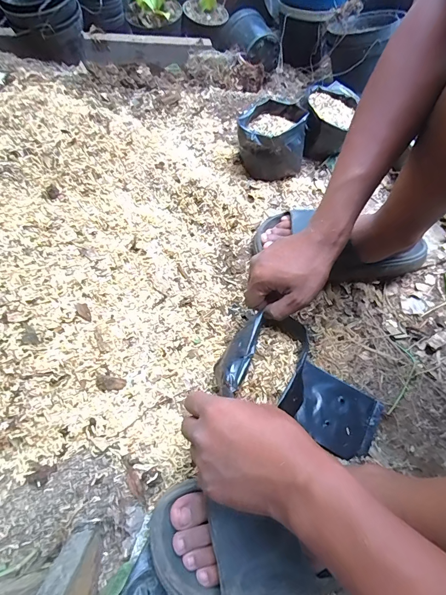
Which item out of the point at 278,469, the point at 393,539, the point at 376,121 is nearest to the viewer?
the point at 393,539

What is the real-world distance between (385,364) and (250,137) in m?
0.413

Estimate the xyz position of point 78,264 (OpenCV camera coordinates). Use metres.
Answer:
(-0.181, -0.041, 0.420)

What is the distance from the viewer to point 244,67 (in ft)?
2.729

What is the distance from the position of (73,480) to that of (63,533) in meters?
0.045

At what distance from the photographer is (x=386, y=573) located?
0.576ft

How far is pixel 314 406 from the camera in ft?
1.483

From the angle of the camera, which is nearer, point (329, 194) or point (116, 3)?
point (329, 194)

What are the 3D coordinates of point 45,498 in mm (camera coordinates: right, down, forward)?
(-174, 196, 327)

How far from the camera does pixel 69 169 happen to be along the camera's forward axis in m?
0.475

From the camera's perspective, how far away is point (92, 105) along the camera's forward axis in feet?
1.980

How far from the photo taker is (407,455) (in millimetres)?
438

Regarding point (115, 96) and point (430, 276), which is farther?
point (115, 96)

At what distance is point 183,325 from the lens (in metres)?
0.453

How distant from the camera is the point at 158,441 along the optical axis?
1.258 feet

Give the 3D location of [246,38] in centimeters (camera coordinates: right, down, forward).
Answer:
(5.9, -64.3, 83.3)

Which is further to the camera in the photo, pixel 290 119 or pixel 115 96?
pixel 115 96

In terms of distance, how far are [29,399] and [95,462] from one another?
0.097m

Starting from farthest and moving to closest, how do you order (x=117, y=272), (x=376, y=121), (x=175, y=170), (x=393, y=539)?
(x=175, y=170) > (x=117, y=272) > (x=376, y=121) > (x=393, y=539)

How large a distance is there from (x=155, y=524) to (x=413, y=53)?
1.652 ft

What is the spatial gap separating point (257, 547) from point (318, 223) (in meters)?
0.323

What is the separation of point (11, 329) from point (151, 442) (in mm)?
193

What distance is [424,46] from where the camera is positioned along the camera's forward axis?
302mm
